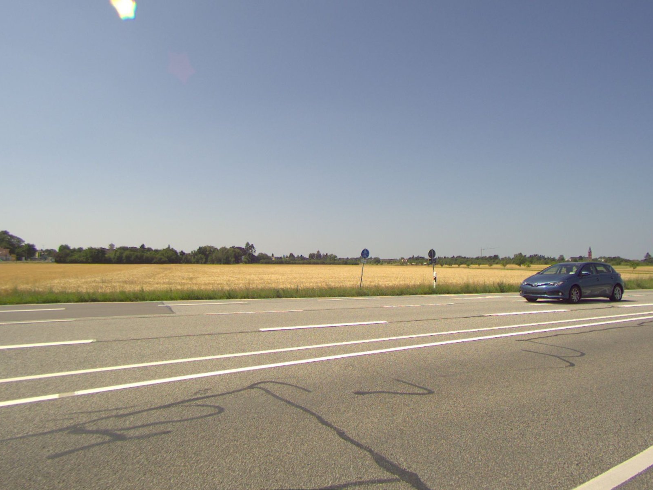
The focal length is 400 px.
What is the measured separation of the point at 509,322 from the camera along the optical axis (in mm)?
8997

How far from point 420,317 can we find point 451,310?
2258 mm

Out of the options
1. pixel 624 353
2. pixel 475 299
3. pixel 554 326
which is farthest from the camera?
pixel 475 299

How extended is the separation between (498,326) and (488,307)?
3.41 meters

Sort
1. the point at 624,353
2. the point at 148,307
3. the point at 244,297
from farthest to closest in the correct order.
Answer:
the point at 244,297
the point at 148,307
the point at 624,353

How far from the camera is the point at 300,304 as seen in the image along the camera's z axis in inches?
515

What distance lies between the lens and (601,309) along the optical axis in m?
11.7

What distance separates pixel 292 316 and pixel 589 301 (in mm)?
10931

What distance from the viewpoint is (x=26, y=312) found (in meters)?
10.4

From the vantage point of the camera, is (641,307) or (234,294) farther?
(234,294)

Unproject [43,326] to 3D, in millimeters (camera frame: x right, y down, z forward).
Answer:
(-5701, 1576, 7820)

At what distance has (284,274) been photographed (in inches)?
1980

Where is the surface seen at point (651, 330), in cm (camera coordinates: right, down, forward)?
(653, 167, 842)

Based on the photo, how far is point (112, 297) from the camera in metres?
15.3

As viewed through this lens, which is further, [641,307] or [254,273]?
[254,273]

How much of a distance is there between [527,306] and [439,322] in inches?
186

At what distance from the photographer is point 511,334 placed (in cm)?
776

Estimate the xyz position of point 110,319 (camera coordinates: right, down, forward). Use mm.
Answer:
(-5005, 1663, 9076)

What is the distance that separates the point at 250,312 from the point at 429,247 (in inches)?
776

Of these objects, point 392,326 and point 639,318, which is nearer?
point 392,326

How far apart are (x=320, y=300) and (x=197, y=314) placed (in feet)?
18.5

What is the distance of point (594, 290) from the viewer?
49.7 feet

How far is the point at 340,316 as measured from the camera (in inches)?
384
